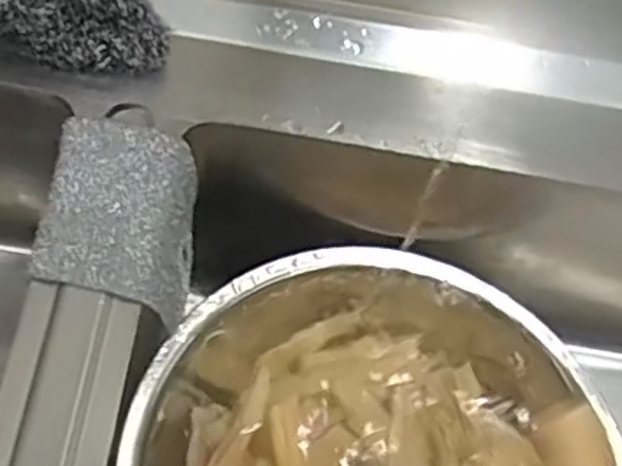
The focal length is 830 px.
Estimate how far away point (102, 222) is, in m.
0.379
